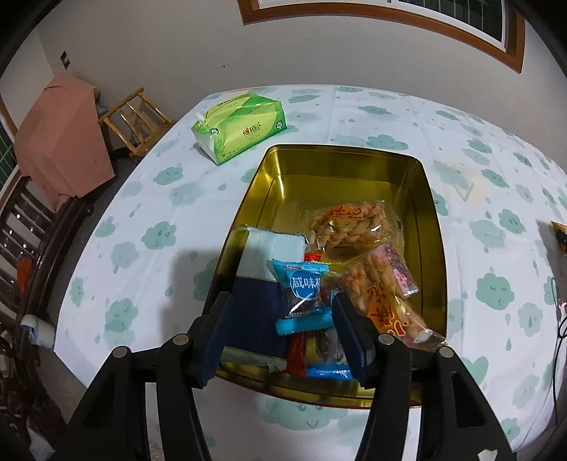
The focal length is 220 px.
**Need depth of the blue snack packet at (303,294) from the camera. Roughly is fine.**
14 centimeters

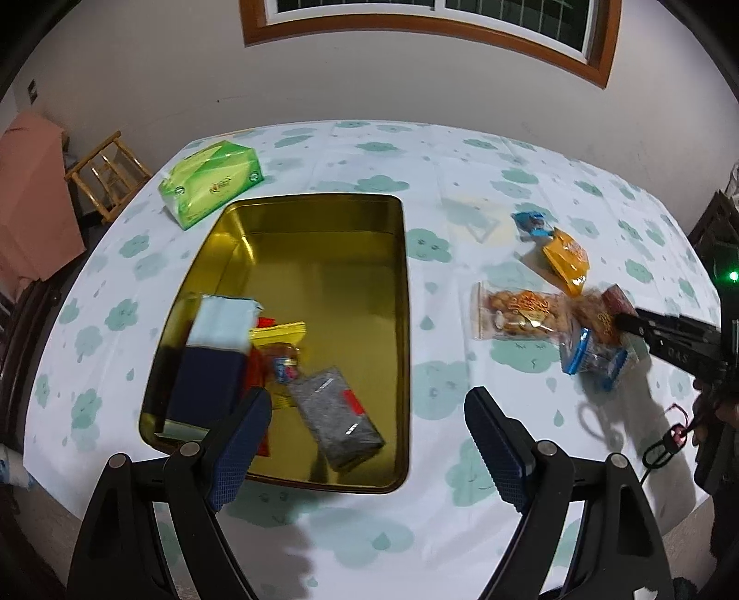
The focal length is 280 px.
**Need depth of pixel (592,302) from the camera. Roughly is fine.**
22 centimeters

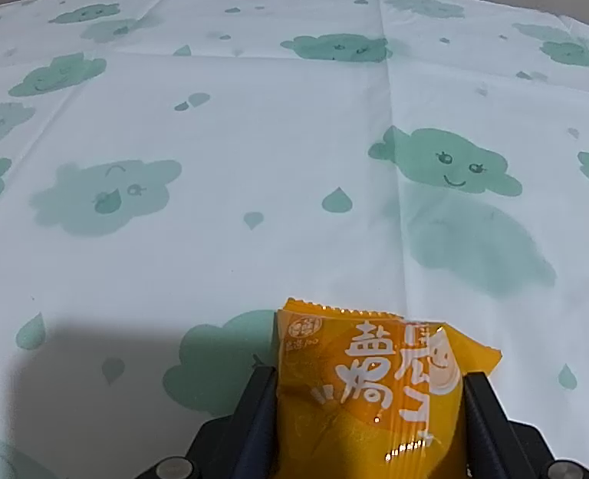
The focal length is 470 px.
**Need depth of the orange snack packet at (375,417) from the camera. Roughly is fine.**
10 centimeters

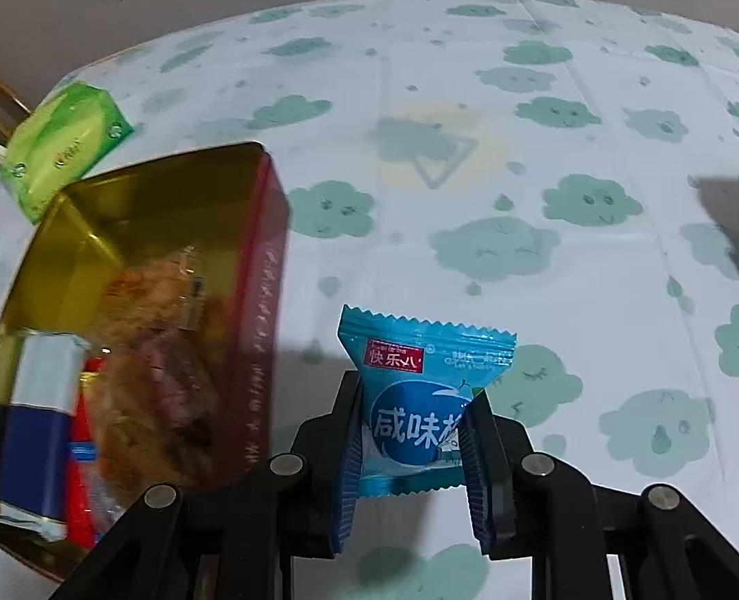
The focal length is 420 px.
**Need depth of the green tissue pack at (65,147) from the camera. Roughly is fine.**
29 centimeters

